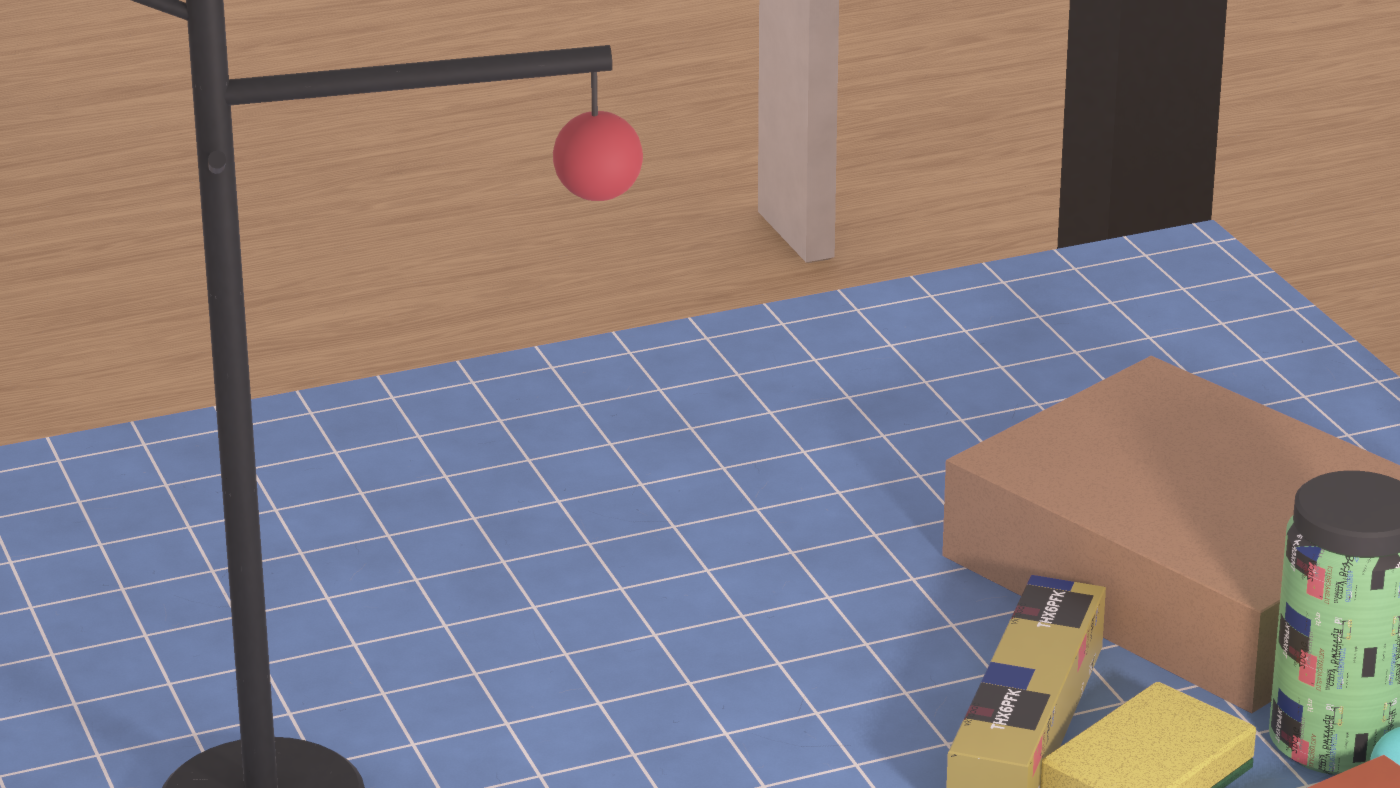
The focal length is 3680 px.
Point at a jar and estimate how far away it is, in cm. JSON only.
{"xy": [1339, 622], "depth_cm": 187.8}
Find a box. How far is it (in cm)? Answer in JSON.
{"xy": [1030, 686], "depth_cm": 193.0}
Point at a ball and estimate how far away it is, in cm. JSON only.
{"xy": [597, 156], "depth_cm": 172.7}
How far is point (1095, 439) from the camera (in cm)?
211.0
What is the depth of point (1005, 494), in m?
2.06
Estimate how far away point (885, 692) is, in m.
2.00
